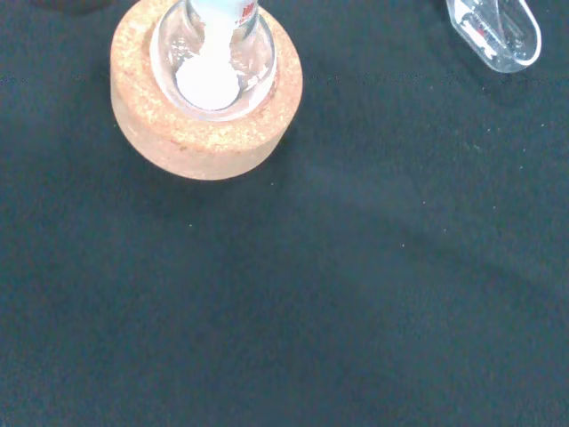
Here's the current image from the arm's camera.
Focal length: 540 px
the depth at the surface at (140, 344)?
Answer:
roughly 8.2 in
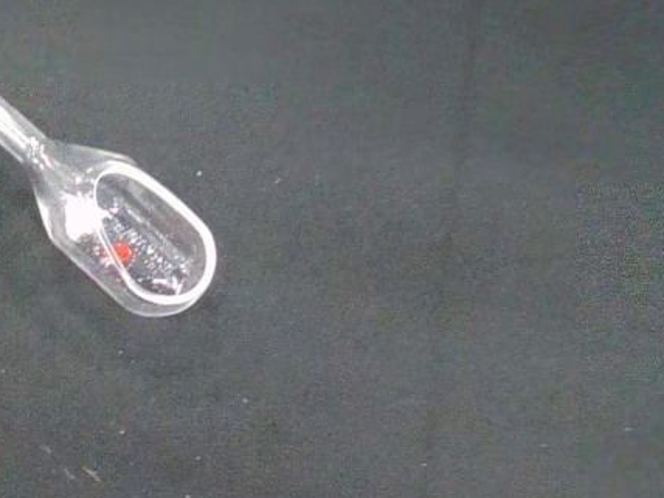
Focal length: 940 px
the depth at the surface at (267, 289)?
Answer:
roughly 12.4 in
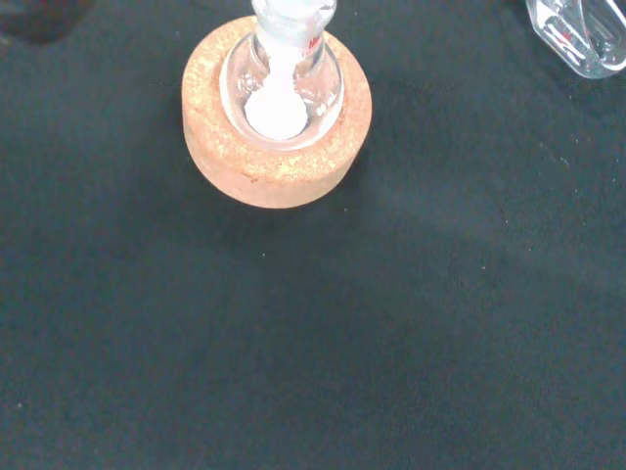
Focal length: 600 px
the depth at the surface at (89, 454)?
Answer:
roughly 8.5 in
